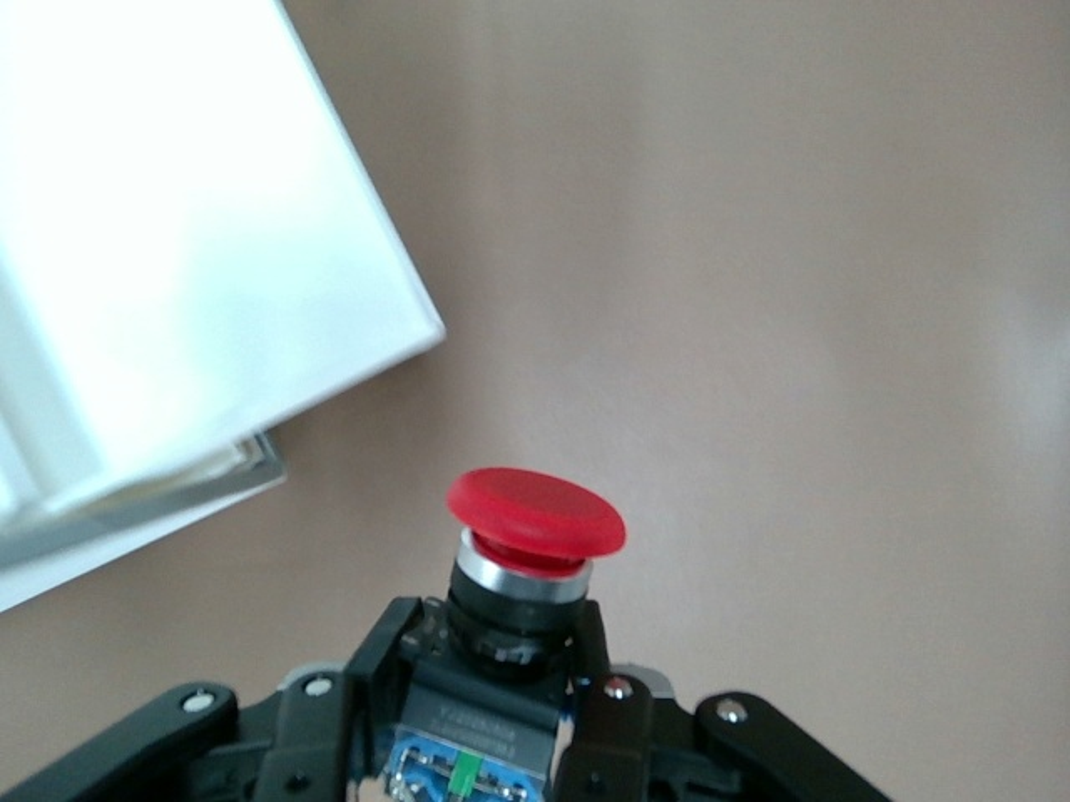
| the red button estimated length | 4 cm. |
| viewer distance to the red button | 13 cm. |
